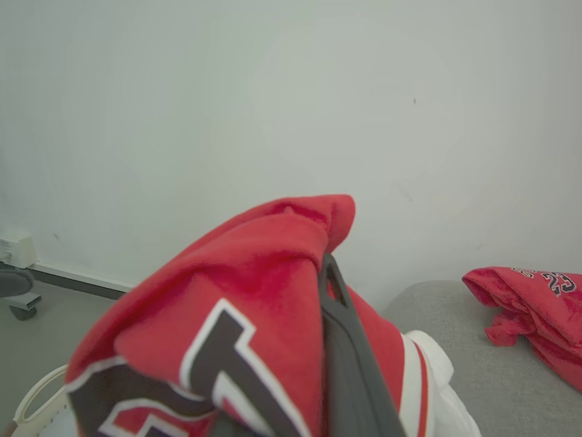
Q1. I need to know: is the spot at pixel [100, 306] nearer the camera than the spot at pixel [59, 346] is? True or false?
A1. False.

Q2. Give me the depth of the spot at pixel [476, 377].
A2. 27.7 cm.

Q3. What's the z-distance of the spot at pixel [489, 225] from the camera?
A3. 52.9 cm.

Q4. depth of the spot at pixel [430, 220]
A4. 55.8 cm.

Q5. For this image, determine the depth of the spot at pixel [462, 297].
A5. 39.9 cm.

